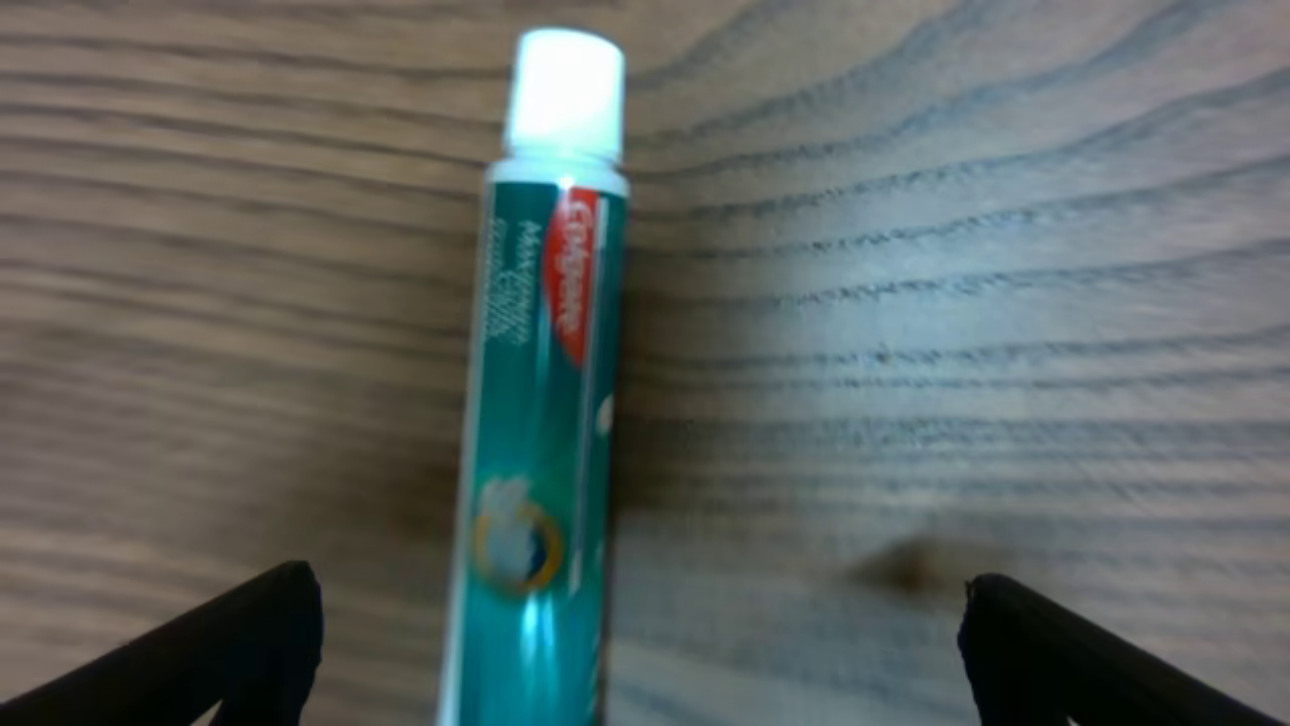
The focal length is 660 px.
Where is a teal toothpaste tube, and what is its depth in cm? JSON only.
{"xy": [527, 612], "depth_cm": 10.1}
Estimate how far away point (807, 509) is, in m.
0.11
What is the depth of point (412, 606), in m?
0.12
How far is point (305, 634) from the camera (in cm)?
9.1
